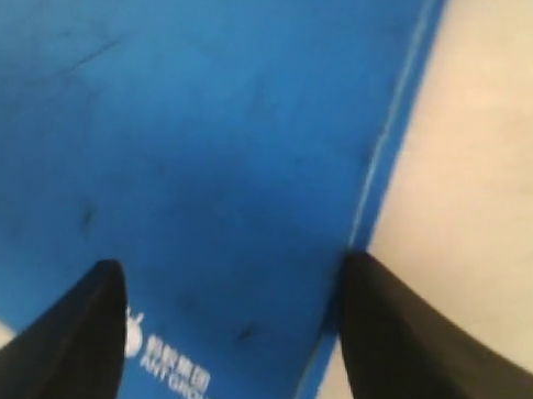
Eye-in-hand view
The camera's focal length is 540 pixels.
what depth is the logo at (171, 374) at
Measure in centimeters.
~13.3 centimeters.
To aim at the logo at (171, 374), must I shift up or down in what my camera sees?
Down.
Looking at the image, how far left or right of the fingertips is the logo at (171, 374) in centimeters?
1.4 centimeters left.
